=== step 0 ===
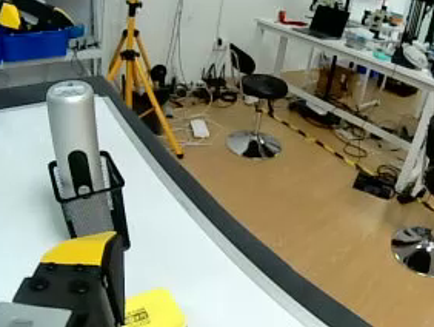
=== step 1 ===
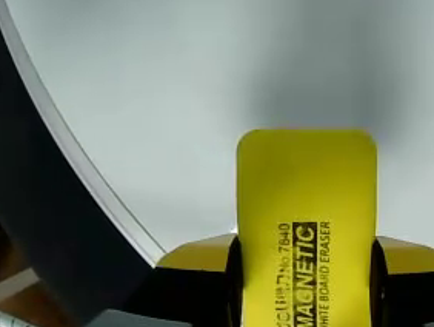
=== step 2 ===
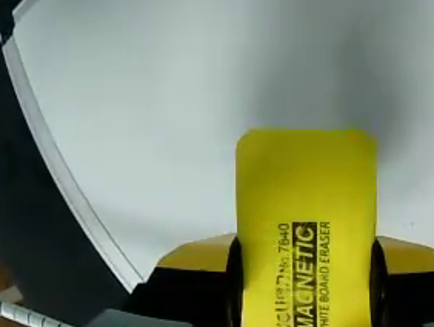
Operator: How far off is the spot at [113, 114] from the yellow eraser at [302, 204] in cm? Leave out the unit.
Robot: 14.8
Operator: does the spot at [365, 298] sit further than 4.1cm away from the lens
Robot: yes
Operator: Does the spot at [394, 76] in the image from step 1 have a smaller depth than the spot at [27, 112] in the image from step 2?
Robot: yes
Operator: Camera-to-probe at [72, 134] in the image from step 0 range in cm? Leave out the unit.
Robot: 29.5
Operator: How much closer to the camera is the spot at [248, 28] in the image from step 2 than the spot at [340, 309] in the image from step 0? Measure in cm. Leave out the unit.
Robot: 14.3
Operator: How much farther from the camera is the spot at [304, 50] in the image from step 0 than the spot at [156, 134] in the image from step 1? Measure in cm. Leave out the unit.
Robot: 347.6
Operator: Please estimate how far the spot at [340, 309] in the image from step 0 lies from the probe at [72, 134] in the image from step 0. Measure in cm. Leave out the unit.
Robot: 33.1
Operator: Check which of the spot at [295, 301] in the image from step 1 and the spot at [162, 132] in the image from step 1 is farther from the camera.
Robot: spot at [162, 132] in the image from step 1
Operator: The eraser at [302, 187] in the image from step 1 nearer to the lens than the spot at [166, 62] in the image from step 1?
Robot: yes
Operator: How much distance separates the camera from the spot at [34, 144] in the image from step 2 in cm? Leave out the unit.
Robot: 22.3
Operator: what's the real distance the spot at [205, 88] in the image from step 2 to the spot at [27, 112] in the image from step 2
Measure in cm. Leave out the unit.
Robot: 15.0
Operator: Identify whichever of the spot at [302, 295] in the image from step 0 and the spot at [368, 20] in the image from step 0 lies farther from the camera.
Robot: spot at [368, 20] in the image from step 0
